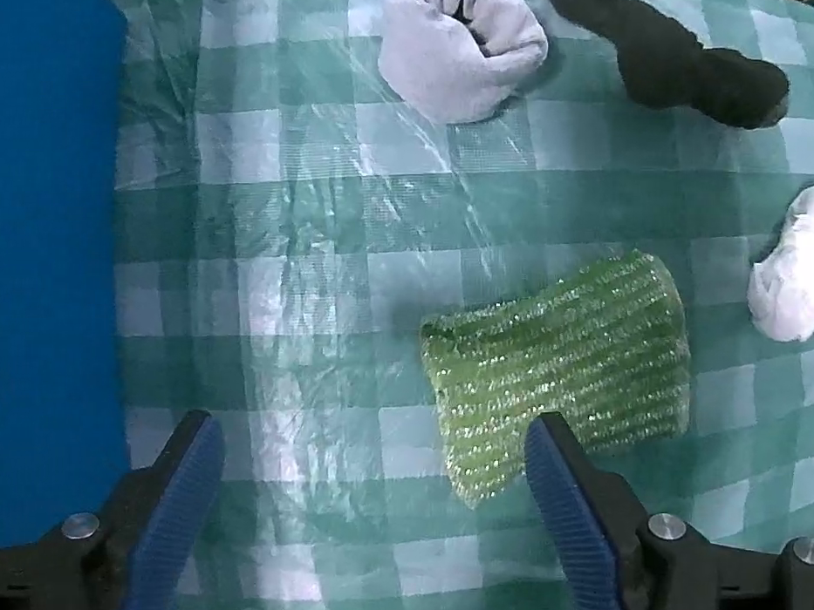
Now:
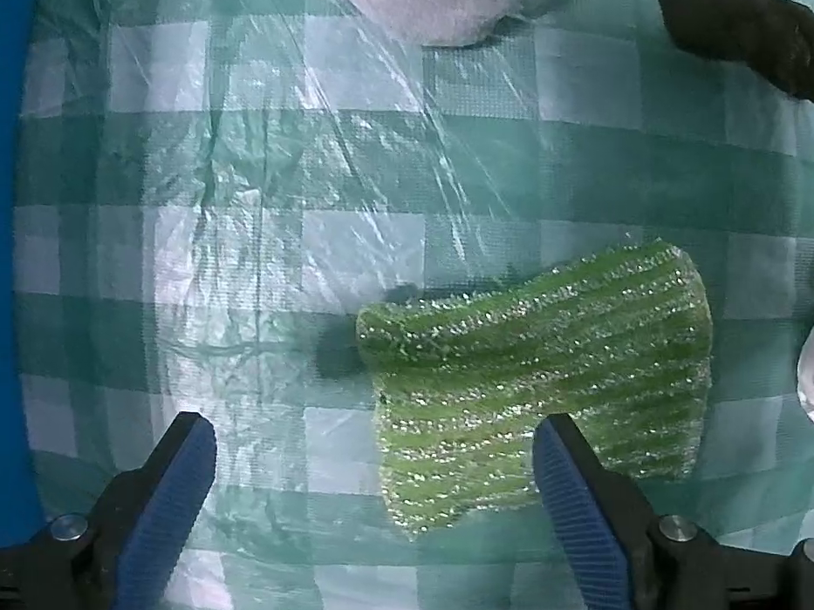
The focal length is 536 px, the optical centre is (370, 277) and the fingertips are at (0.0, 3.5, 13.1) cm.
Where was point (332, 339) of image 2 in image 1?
[398, 350]
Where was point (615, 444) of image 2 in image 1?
[622, 409]
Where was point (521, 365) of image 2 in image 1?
[543, 353]
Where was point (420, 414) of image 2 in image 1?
[472, 399]
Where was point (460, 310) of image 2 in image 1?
[495, 316]
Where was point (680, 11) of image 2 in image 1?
[634, 75]
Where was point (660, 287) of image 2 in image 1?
[640, 284]
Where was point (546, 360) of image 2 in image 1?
[562, 347]
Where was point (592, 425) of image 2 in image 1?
[602, 395]
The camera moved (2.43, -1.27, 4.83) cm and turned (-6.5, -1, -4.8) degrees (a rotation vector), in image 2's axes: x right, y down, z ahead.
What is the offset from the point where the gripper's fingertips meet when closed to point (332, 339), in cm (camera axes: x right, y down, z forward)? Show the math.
Match in image 1: (398, 350)
Lens distortion: small
Corrected for the turn = (398, 350) rotated by (6.5, 1, 4.8) degrees = (403, 291)
Shift in x = 403 - 332 = 71 px
Pixels from centre = 403 - 370 = 33 px
Depth = (focal length * move right - pixels from centre * move ahead) / shift = (536 * 2.43 - 33 * 4.83) / 71 = (1302.48 - 159.39) / 71 = 1143.09 / 71 = 16.1 cm
Right of the camera = (x - centre x) * depth / focal length = (332 - 370) * 16.1 / 536 = -1.1 cm
Down from the camera = (y - centre y) * depth / focal length = (339 - 277) * 16.1 / 536 = 1.9 cm
From the fingertips = (right, down, depth) - fingertips = (-1.1, 1.9, 16.1) - (0.0, 3.5, 13.1) = (-1.1, -1.6, 3.0) cm
Between the fingers? no
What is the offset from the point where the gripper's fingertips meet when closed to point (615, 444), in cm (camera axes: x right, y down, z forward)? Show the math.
Match in image 1: (622, 409)
Lens distortion: large, but it mostly cancels out here
Corrected for the turn = (622, 409) rotated by (6.5, 1, 4.8) degrees = (618, 367)
Shift in y = 367 - 444 = -77 px
Pixels from centre = 367 - 277 = 90 px
Depth = (focal length * move down - pixels from centre * move ahead) / shift = (536 * (-1.27) - 90 * 4.83) / (-77) = (-680.72 - 434.7) / (-77) = -1115.42 / (-77) = 14.5 cm
Right of the camera: about 7.5 cm
Down from the camera: about 5.1 cm
From the fingertips = (right, down, depth) - fingertips = (7.5, 5.1, 14.5) - (0.0, 3.5, 13.1) = (7.5, 1.6, 1.4) cm
Between the fingers? no
